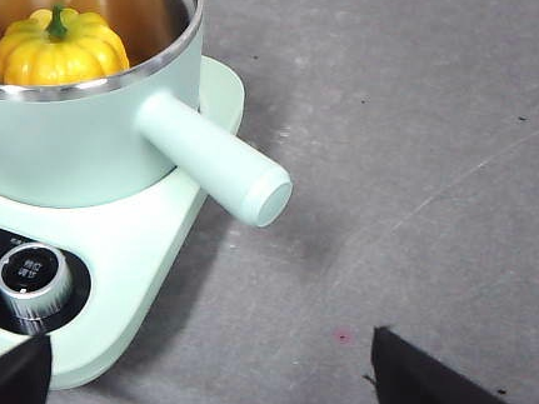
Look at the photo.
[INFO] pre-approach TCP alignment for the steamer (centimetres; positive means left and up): (6.9, 1.1)
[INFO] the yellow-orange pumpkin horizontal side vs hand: left
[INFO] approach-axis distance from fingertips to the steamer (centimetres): 16.8
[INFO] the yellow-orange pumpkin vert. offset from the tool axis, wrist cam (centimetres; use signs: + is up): 4.3
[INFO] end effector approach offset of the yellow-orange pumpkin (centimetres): 23.9
